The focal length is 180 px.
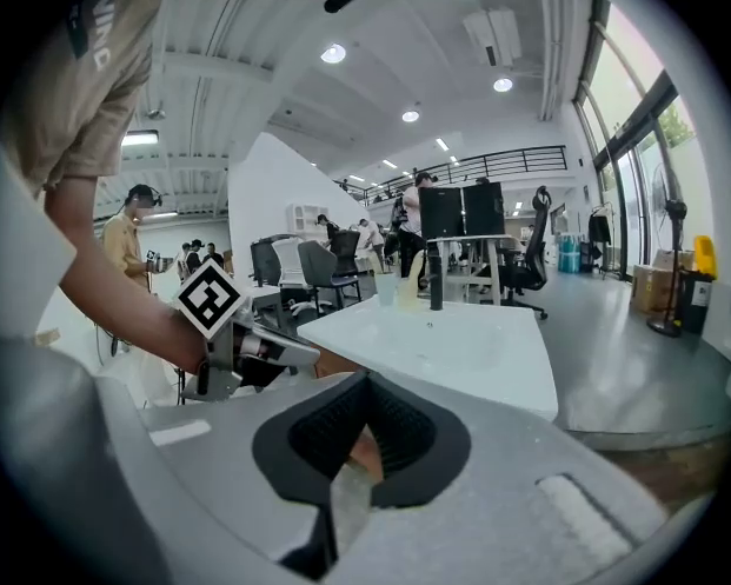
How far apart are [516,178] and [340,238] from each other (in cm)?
522.8

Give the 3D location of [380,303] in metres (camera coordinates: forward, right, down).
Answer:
(0.688, 0.060, 0.041)

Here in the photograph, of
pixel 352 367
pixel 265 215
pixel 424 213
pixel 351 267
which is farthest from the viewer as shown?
pixel 265 215

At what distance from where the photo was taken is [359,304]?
2.354 ft

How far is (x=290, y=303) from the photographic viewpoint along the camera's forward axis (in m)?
2.36

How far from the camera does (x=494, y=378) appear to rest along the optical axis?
0.757 ft

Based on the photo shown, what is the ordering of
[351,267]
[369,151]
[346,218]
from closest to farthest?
1. [351,267]
2. [346,218]
3. [369,151]

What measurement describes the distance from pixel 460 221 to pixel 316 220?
3.26 m

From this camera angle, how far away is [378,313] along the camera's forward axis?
0.60 meters

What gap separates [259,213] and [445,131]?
652.7cm

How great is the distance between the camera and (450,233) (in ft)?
4.70

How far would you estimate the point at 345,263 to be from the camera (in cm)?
231.2

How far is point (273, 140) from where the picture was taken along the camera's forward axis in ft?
9.06

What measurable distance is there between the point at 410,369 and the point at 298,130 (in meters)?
7.56

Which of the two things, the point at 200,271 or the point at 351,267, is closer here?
the point at 200,271

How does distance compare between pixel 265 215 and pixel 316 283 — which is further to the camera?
pixel 265 215

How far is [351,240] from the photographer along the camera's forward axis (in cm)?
220.5

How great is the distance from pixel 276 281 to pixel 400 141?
6905 millimetres

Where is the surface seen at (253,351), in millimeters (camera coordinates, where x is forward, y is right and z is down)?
(183, -130, 69)

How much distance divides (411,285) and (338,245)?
167.4cm

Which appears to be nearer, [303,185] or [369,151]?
[303,185]

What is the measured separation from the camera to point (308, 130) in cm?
469.1

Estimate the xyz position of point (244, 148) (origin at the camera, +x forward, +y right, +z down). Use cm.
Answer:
(175.0, -168.8, -198.0)
